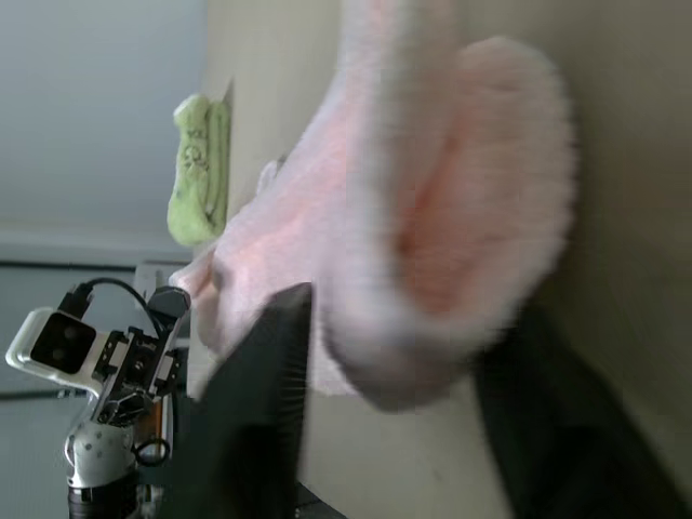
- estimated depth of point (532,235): 72 millimeters
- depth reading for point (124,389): 329 millimeters
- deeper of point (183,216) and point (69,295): point (183,216)
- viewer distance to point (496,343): 64 millimeters
